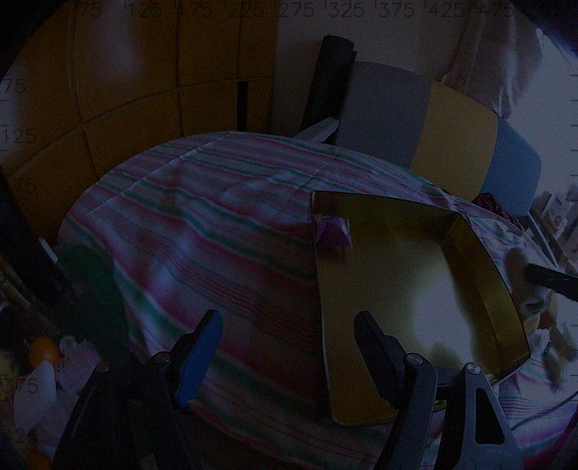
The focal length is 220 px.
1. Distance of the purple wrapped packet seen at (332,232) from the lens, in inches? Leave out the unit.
10.6
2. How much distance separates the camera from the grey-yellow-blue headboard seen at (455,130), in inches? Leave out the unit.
25.7
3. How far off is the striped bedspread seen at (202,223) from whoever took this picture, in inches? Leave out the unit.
11.9
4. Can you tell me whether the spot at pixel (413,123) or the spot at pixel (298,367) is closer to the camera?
spot at pixel (298,367)
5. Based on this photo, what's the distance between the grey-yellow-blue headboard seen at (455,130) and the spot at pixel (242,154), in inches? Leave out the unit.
36.3
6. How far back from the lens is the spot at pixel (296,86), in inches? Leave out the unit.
42.3
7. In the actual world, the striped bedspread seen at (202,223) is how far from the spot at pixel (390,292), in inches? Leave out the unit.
10.6
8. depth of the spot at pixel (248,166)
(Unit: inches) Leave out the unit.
17.5
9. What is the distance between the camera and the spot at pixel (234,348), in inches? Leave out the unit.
7.4
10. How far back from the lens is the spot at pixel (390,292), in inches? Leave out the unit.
9.6
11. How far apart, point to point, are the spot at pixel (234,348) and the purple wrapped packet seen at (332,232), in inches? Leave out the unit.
6.9
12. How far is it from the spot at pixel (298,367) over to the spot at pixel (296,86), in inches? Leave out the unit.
56.2
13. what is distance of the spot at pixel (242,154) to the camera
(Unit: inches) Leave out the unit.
19.2
